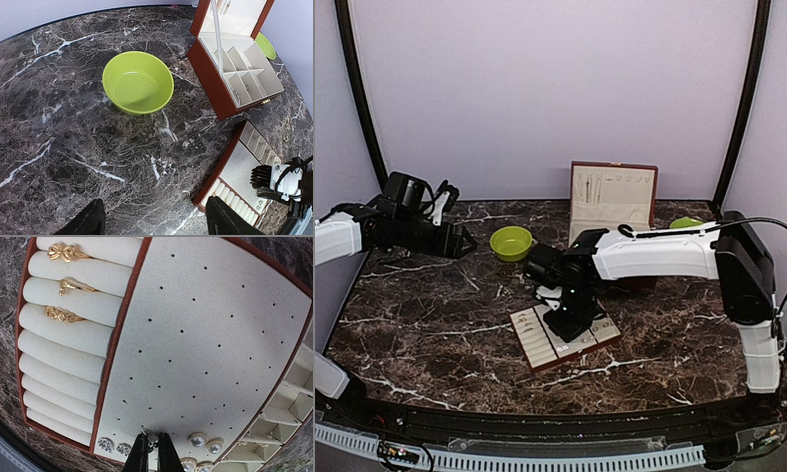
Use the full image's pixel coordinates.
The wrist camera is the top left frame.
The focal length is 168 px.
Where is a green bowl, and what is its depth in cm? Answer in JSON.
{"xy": [138, 82], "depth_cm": 29.5}
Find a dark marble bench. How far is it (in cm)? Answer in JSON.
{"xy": [58, 147], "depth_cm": 23.6}
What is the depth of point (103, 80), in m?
0.238
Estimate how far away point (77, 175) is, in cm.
23.0
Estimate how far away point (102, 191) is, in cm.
23.2
